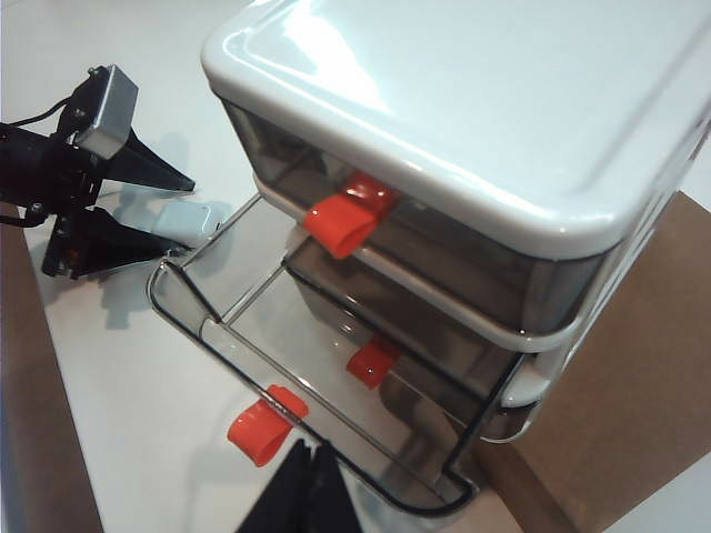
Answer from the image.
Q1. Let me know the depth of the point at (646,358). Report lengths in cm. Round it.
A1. 24

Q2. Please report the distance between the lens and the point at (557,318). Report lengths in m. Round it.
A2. 0.13

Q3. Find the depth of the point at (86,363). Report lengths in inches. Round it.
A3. 15

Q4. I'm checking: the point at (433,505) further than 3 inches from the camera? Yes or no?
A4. yes

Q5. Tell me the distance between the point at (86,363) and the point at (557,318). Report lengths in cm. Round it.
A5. 37

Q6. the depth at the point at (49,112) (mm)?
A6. 477

